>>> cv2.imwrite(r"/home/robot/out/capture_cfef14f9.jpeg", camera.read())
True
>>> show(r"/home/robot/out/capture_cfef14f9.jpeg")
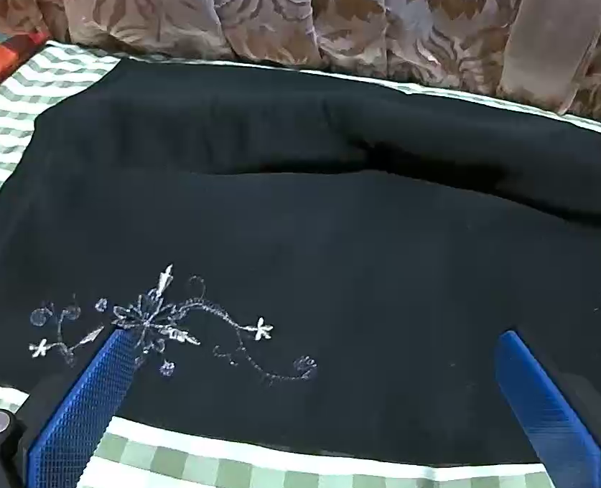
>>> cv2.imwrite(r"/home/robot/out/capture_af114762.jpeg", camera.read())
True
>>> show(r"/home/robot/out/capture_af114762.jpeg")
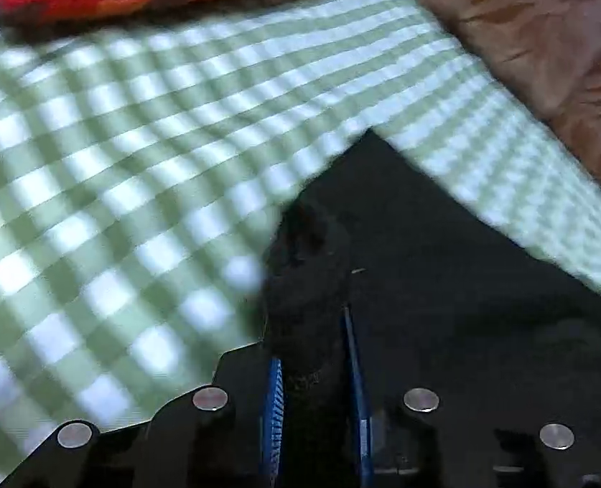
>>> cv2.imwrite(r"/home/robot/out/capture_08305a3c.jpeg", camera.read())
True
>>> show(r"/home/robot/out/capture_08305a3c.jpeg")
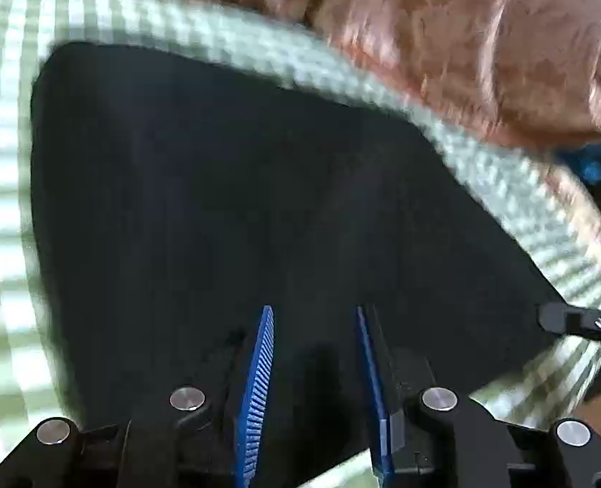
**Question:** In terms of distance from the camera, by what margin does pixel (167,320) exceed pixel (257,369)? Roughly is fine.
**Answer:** 7 cm

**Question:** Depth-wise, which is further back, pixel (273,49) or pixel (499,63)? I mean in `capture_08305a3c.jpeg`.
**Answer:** Pixel (499,63)

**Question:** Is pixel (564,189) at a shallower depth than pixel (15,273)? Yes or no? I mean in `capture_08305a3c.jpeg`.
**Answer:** No

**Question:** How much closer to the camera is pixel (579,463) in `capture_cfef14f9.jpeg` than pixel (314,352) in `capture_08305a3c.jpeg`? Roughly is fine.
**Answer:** 12 cm

